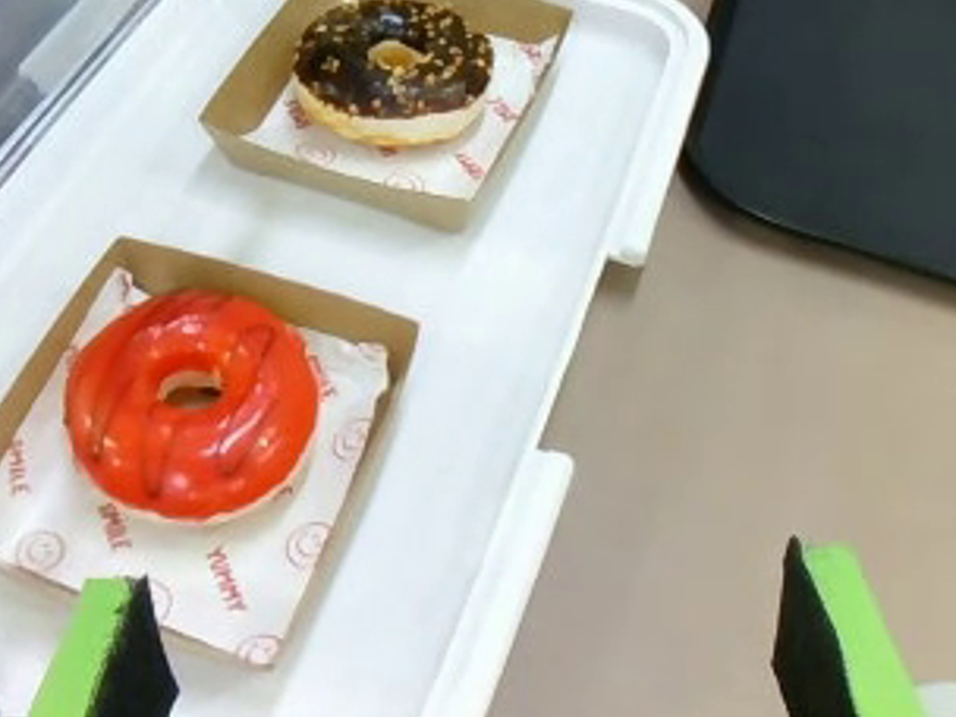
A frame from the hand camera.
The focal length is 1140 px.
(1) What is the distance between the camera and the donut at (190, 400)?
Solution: ~40.4 cm
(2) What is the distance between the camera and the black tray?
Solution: ~55.5 cm
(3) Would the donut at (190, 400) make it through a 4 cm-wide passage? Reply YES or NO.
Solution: NO
